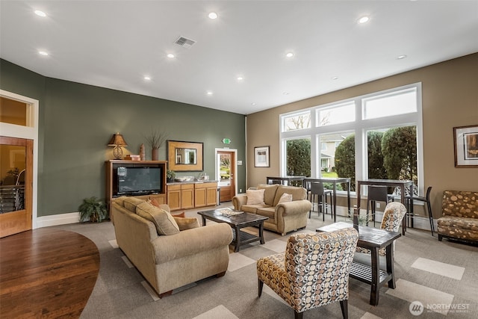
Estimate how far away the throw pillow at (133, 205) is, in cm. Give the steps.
Opposite edges: (123, 201), (146, 201)
Physical span ≈ 31.5 cm
Span in pixels = 146 − 123 = 23 px
Focal length ≈ 230 px
Distance from the camera = focal length × physical span ÷ span in pixels = 230 × 31.5 ÷ 23 = 315.0 cm
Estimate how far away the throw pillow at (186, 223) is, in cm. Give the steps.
Opposite edges: (176, 223), (199, 223)
Physical span ≈ 28.5 cm
Span in pixels = 199 − 176 = 23 px
Distance from the camera = focal length × physical span ÷ span in pixels = 230 × 28.5 ÷ 23 = 285.0 cm
